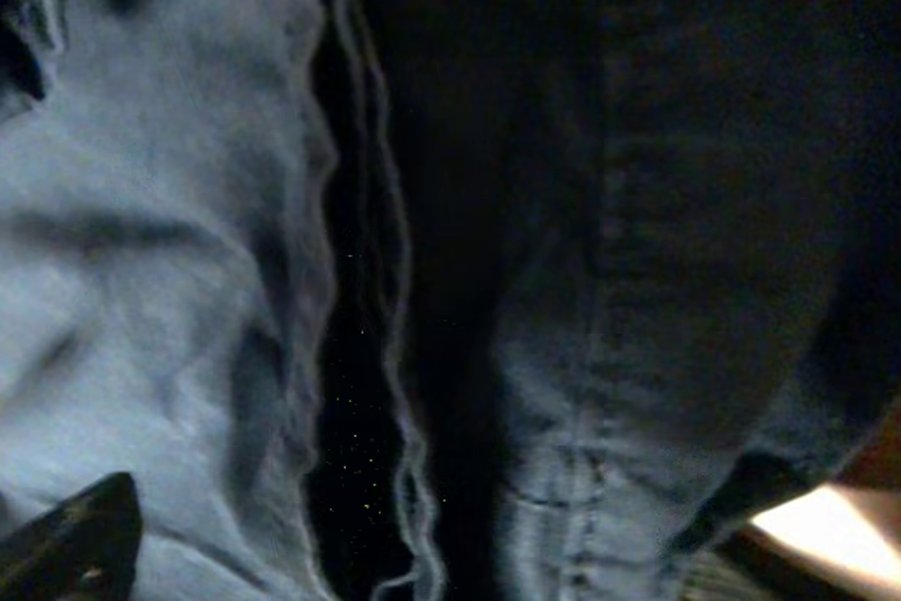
The lateral move that lines the hand up with the garment at <631, 189> is 3.5 cm right.
Looking through the camera, the garment at <631, 189> is about 7.6 cm away.
